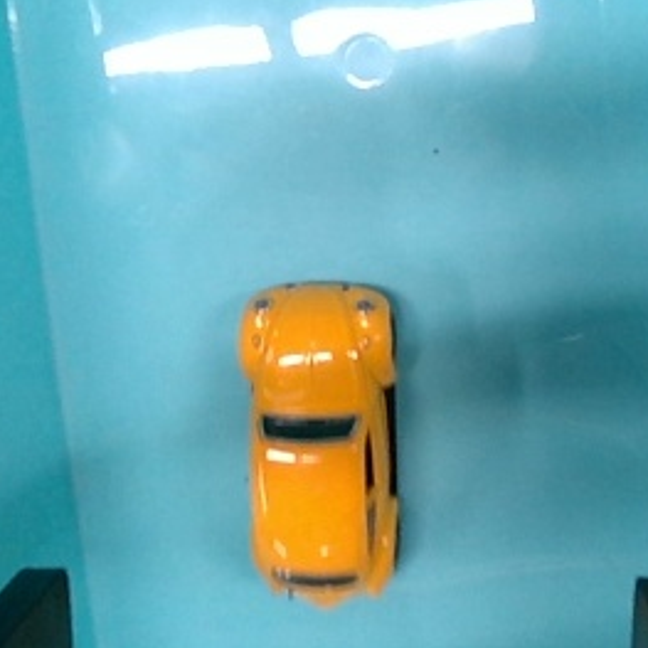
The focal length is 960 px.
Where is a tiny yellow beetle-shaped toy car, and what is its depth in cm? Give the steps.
Pixel: (321, 474)
Opposite edges: (316, 284), (321, 604)
Apparent size = √((321 - 316)² + (604 - 284)²) = 320 px
Actual size ≈ 9.8 cm
Depth = focal length · actual size / apparent size = 960 · 9.8 / 320 = 29.4 cm
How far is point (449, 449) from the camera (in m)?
0.32
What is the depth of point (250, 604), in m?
0.33
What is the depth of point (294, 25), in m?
0.29
